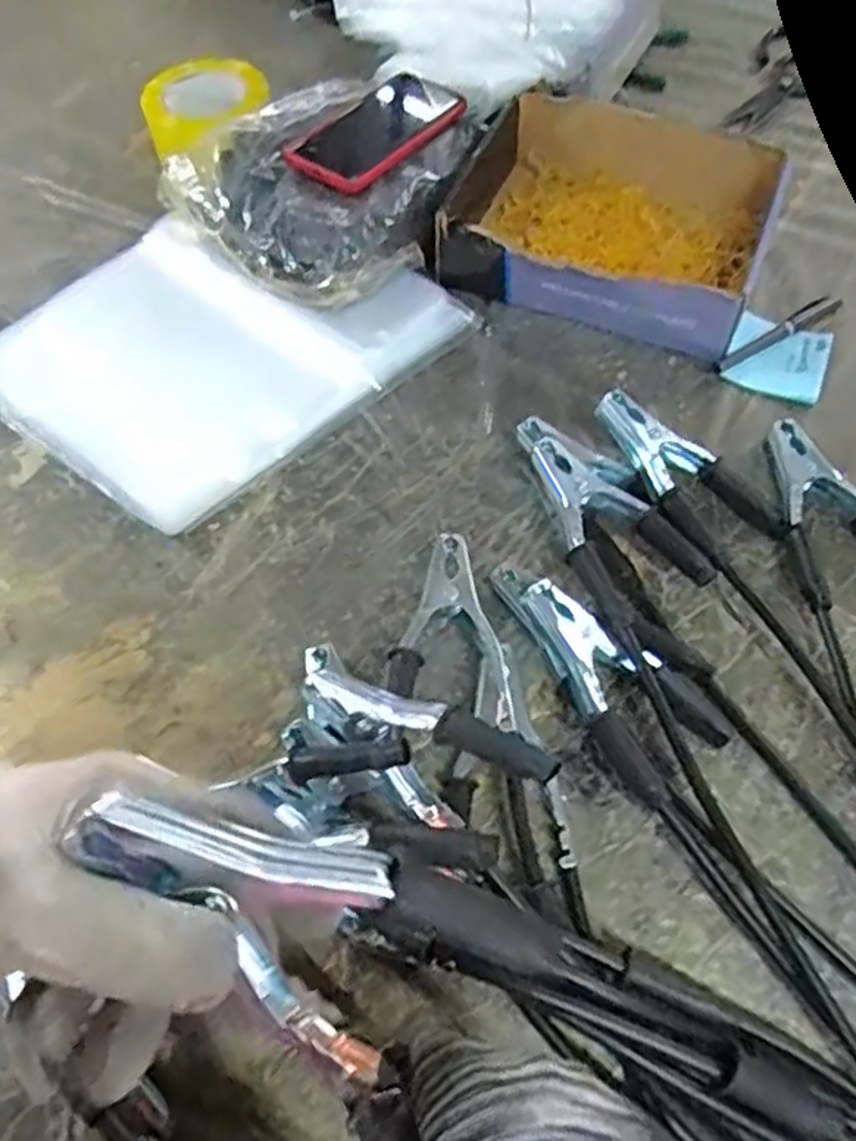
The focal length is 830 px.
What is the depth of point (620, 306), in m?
0.688
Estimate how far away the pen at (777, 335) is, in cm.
68.0
